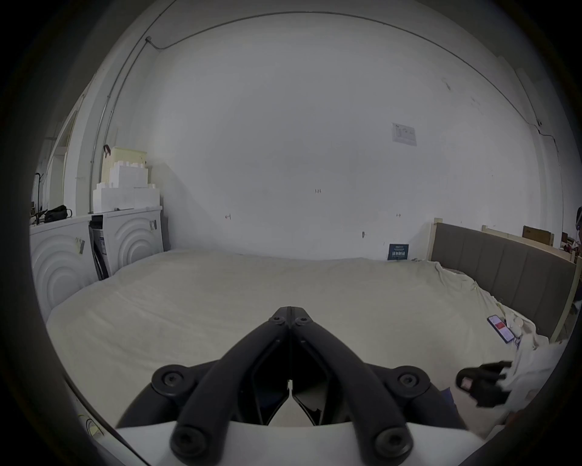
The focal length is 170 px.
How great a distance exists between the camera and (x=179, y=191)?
48.10 inches

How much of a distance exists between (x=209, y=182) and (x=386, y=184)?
130.9 centimetres

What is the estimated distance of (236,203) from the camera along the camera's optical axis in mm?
1194

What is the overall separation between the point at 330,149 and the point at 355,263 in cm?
78.1

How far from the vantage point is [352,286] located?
73.6cm

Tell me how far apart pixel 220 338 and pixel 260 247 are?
85.6 centimetres

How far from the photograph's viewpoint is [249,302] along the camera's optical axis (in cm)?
58.6

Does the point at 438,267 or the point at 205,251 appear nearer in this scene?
the point at 438,267

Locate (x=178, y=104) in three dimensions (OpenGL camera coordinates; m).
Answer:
(-1.075, 1.222, -1.080)

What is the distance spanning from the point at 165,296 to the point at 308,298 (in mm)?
579

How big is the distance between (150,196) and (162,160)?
403 mm

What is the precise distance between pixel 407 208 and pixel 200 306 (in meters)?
1.39

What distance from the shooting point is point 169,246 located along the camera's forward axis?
1320mm

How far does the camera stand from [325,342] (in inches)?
2.71

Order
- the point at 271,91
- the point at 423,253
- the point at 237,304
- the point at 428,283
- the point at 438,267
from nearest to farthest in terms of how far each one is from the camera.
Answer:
the point at 237,304
the point at 428,283
the point at 438,267
the point at 271,91
the point at 423,253

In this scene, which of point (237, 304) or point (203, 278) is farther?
point (203, 278)

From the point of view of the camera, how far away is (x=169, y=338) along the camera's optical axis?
34.3 centimetres

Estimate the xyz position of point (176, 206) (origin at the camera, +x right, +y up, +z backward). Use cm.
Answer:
(-98.6, 23.4, -124.6)

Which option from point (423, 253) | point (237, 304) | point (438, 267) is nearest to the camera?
point (237, 304)

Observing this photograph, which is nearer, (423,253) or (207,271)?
(207,271)

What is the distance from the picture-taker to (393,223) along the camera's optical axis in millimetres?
1114

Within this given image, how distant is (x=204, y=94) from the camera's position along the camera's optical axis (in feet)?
3.45

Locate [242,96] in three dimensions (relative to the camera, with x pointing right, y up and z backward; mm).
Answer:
(-390, 1088, -1039)
